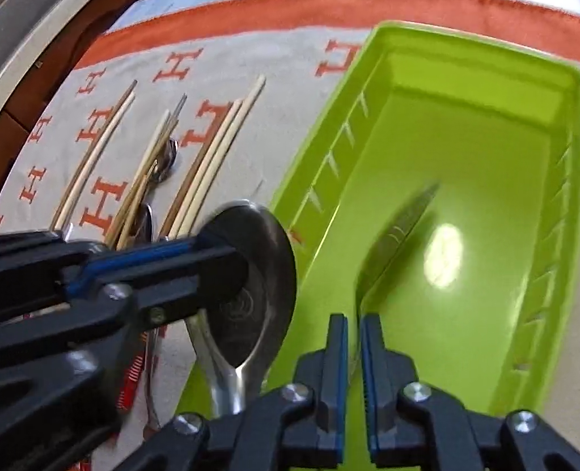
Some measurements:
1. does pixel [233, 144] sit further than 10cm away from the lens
yep
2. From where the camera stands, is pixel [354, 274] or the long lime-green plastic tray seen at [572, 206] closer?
the long lime-green plastic tray seen at [572, 206]
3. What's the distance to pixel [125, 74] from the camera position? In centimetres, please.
33.3cm
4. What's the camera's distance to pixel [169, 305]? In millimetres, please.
94mm
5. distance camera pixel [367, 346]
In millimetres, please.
99mm
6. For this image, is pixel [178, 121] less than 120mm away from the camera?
nope
